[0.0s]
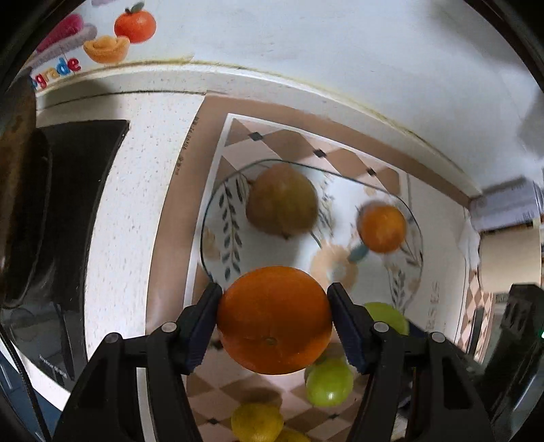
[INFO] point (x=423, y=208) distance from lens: 28.9 cm
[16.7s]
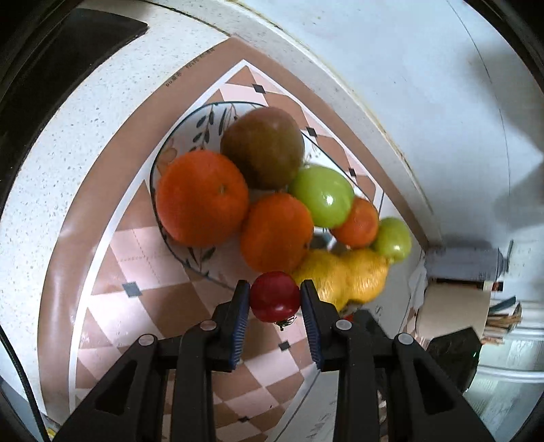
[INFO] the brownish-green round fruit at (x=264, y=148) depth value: 12.9 cm
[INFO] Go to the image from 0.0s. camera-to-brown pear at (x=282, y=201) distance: 15.8 cm
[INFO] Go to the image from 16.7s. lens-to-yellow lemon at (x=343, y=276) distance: 15.8 cm
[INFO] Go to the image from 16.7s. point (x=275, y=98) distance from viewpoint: 21.1 cm
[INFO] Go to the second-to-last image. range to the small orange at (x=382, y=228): 19.9 cm
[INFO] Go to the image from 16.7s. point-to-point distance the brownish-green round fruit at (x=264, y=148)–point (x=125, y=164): 11.7 cm
